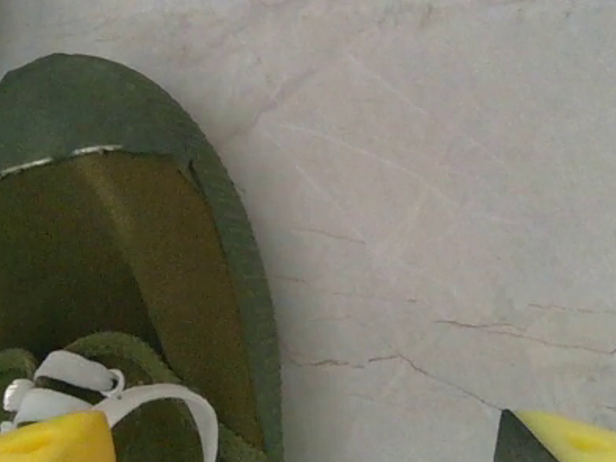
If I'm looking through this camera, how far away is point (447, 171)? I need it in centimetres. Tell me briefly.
It's 18.8cm away.
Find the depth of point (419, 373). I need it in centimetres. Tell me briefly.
18.9cm or so.
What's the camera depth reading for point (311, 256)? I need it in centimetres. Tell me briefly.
Looks like 20.2cm.
